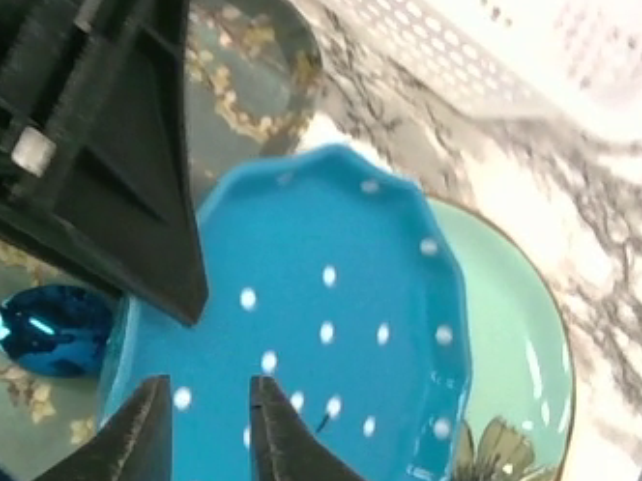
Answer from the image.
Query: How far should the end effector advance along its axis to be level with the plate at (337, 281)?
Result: The remaining forward travel before the fingers are even with the plate at (337, 281) is 123 millimetres.
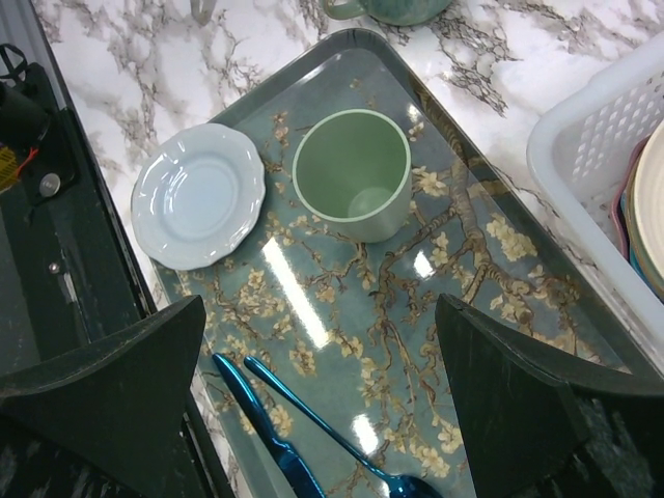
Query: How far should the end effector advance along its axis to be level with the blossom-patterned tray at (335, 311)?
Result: The remaining forward travel before the fingers are even with the blossom-patterned tray at (335, 311) is 106 millimetres.
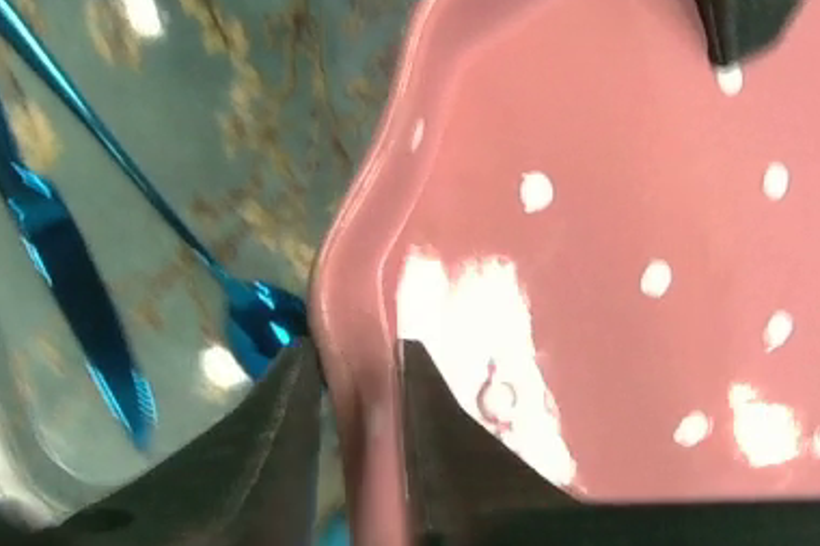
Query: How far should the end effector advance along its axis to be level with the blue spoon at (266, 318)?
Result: The remaining forward travel before the fingers are even with the blue spoon at (266, 318) is 125 millimetres.
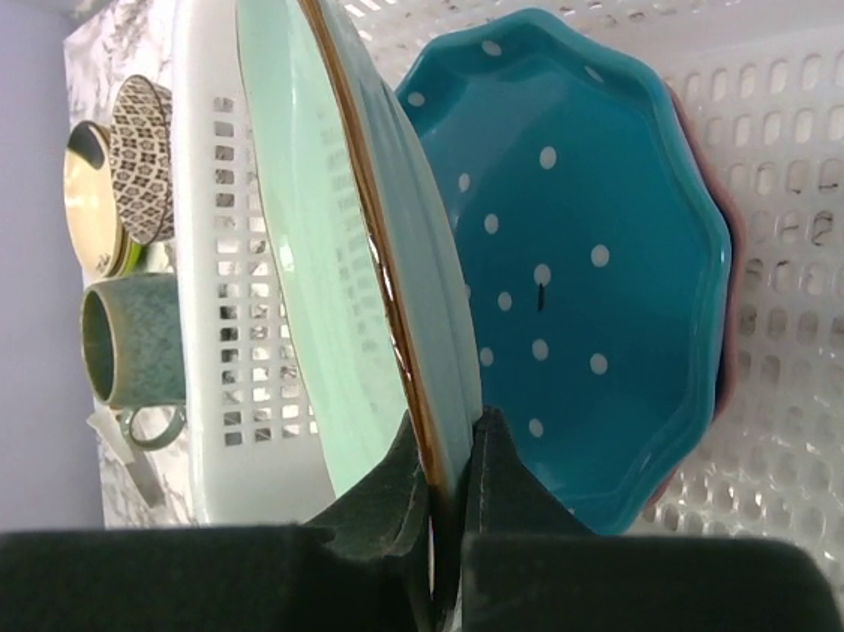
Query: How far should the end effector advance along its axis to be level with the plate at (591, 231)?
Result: The remaining forward travel before the fingers are even with the plate at (591, 231) is 76 millimetres.
